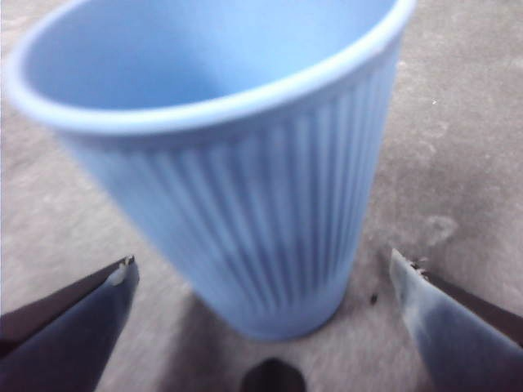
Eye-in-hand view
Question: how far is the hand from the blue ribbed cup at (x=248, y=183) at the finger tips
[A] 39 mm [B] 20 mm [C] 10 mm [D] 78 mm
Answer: D

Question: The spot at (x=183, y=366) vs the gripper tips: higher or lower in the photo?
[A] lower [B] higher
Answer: A

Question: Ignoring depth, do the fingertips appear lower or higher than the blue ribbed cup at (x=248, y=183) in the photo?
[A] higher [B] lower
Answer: B

